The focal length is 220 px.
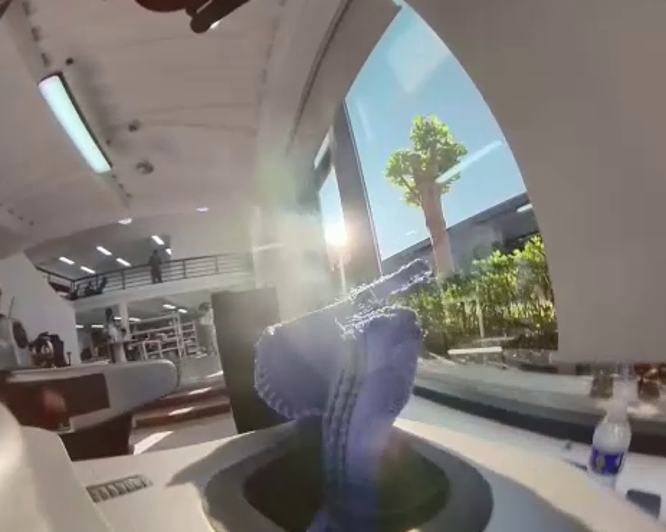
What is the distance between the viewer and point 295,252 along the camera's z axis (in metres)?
2.100

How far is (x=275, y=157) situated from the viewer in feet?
7.508

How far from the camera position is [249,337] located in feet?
4.130

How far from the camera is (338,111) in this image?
1.309 meters

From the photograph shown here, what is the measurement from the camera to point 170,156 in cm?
229.2

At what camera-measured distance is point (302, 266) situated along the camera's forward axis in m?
2.088

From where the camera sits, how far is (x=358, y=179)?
4.171ft

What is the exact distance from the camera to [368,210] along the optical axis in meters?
1.237

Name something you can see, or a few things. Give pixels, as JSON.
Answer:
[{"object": "blue cloth", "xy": [345, 375]}]
